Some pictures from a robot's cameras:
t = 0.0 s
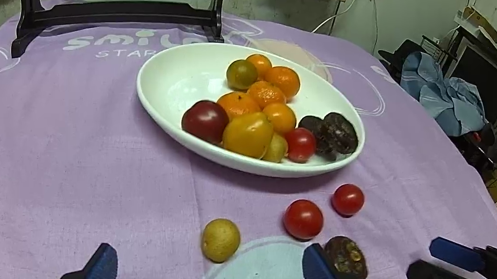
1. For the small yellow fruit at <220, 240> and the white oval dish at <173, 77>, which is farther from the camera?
The white oval dish.
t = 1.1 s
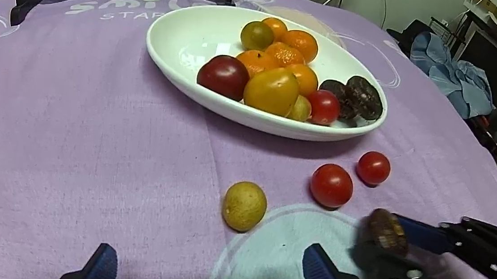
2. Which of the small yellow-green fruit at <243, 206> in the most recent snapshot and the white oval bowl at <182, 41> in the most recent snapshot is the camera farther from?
The white oval bowl.
